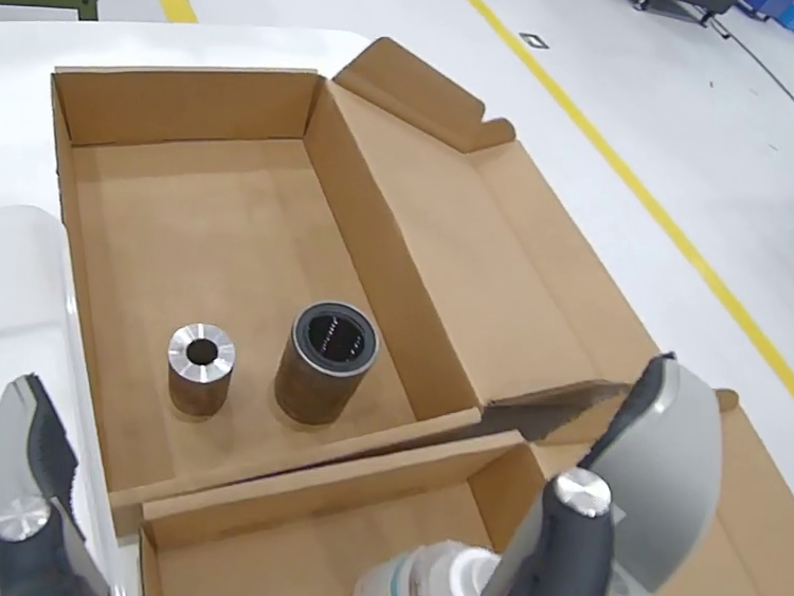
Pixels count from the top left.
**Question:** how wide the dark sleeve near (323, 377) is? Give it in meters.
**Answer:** 0.049 m.

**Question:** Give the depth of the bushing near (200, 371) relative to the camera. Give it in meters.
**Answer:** 0.287 m.

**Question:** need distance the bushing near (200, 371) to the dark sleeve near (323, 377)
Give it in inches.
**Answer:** 2.7 in.

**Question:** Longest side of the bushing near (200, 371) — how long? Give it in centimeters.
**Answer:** 5.9 cm.

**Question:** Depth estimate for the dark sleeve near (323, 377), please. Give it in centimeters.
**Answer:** 28.5 cm.

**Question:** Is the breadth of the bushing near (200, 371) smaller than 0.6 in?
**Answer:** Nope.

